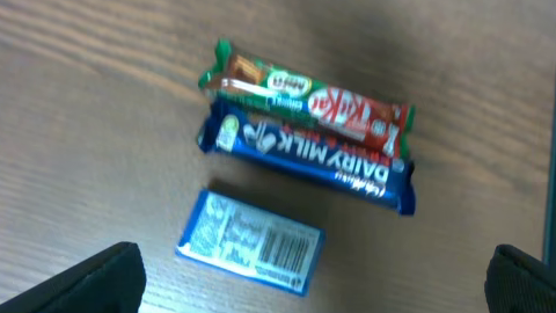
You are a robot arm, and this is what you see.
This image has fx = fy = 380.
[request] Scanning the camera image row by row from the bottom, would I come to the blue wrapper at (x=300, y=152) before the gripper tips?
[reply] Nope.
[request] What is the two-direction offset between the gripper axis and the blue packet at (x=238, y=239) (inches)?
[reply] The sideways and vertical offset from the gripper's axis to the blue packet at (x=238, y=239) is 1.6 inches to the left and 2.9 inches down.
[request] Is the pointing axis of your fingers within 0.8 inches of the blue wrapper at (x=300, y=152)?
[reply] nope
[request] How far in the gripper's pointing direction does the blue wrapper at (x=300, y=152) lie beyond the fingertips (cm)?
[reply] The blue wrapper at (x=300, y=152) is 13.3 centimeters ahead.
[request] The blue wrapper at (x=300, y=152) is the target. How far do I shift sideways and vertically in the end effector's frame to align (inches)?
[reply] It's 0.2 inches to the left and 1.6 inches down in the gripper's frame.
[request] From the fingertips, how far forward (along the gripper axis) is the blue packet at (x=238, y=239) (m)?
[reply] Approximately 0.091 meters.
